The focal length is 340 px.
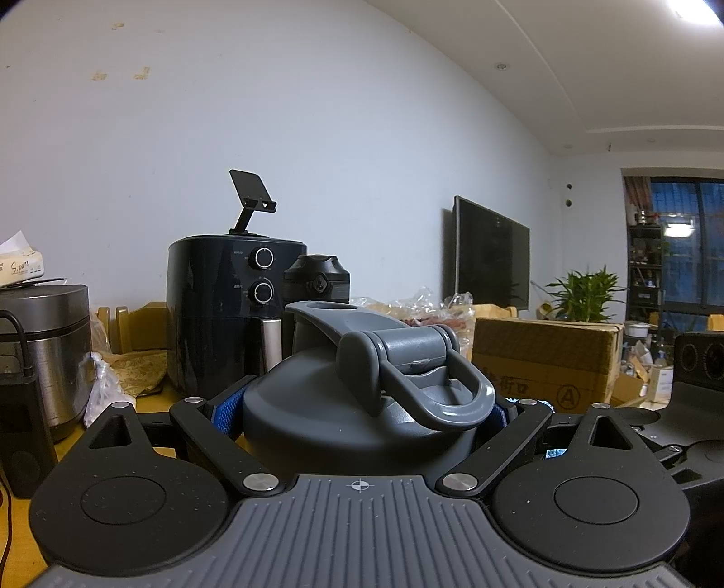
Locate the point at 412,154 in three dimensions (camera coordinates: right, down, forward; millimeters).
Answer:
(238, -684, 1405)

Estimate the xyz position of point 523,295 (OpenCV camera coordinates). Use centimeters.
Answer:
(108.2, -6.6, 203.8)

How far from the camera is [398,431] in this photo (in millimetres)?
85

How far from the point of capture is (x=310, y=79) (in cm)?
104.1

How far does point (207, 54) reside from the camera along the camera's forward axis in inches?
30.76

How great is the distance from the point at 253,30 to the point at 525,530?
1.372 metres

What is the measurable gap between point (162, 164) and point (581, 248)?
317.8 centimetres

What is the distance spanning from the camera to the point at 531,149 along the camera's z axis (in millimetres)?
2330

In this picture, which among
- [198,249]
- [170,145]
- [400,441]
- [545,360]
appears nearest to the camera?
[400,441]

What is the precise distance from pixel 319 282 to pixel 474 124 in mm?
1931

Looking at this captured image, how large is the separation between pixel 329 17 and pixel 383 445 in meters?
1.601

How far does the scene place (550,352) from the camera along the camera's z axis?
1.432 feet

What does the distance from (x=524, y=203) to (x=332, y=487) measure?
101.70 inches

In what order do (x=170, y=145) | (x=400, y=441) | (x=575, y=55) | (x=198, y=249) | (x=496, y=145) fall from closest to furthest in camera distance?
1. (x=400, y=441)
2. (x=198, y=249)
3. (x=170, y=145)
4. (x=575, y=55)
5. (x=496, y=145)

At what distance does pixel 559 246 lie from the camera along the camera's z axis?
2.729 meters

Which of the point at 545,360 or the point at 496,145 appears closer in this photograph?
the point at 545,360

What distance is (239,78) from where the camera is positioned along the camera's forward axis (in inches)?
34.41

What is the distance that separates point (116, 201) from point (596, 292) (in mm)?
2141

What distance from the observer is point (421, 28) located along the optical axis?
1334 millimetres

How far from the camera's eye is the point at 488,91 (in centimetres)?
185.8

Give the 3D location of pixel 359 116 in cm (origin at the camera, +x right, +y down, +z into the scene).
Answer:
(-0.1, -75.8, 120.1)

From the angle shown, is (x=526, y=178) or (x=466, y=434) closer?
(x=466, y=434)

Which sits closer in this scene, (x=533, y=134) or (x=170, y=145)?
(x=170, y=145)
